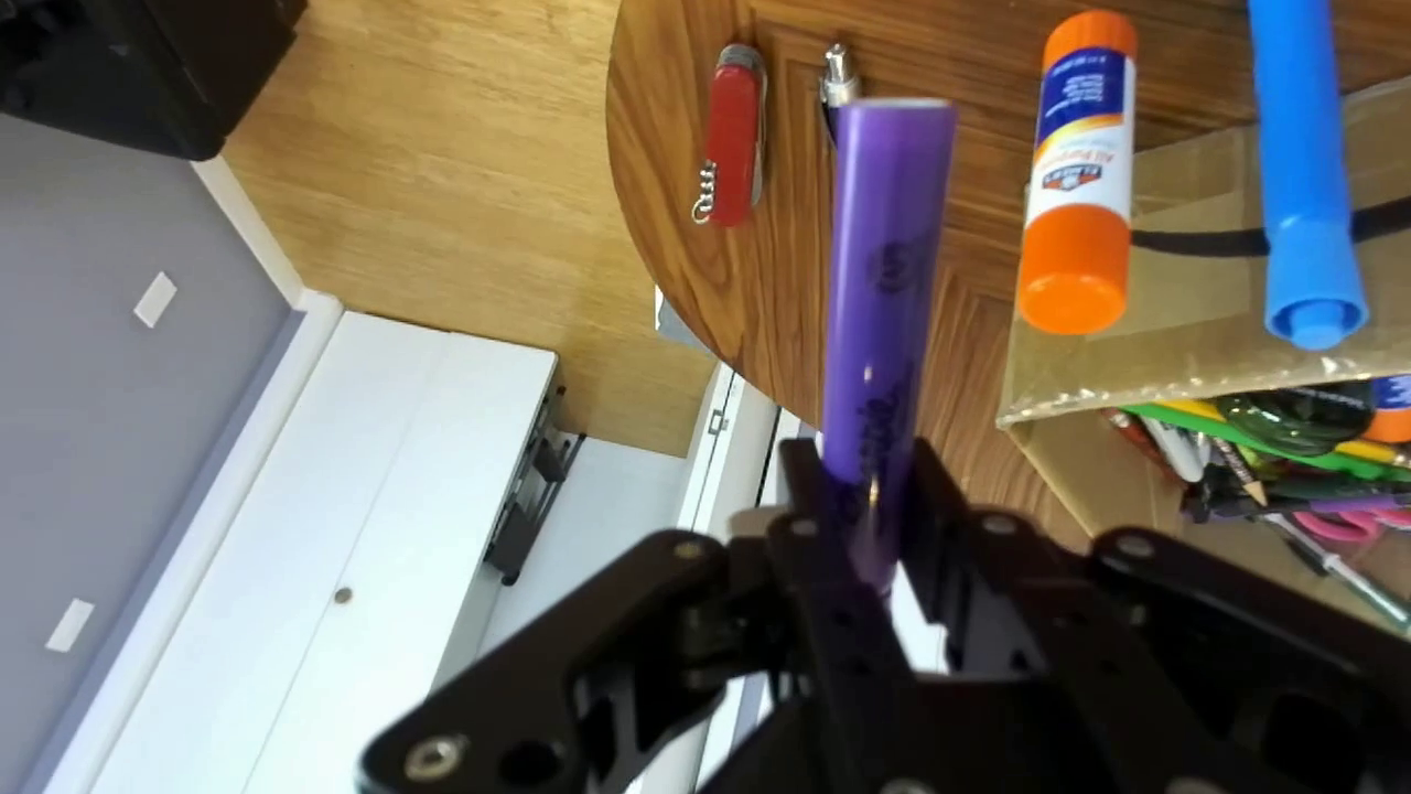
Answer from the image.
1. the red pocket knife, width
about 0.9 inches
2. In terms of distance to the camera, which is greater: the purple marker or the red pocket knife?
the red pocket knife
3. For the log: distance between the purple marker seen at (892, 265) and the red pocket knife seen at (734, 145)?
about 8.3 inches
